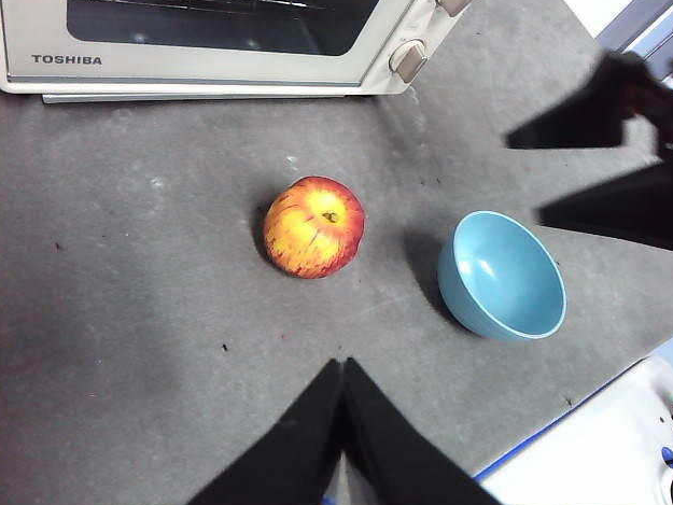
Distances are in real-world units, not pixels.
Give an estimate of the distance between the point at <213, 346> and the point at <650, 352>.
Looks like 49.6 cm.

For my depth test, please say which of the point at <181, 369> and the point at <650, 352> is the farther object.
The point at <650, 352> is more distant.

the depth at the point at <107, 417>?
28.8 cm from the camera.

The point at <213, 346> is how far from the camera?
33.6 cm.

Less than 77 cm from the camera: is that where the point at <185, 58> is? Reply YES or NO.
YES

quick q: the point at <404, 312> under 30 cm from the cam? Reply YES or NO.
NO

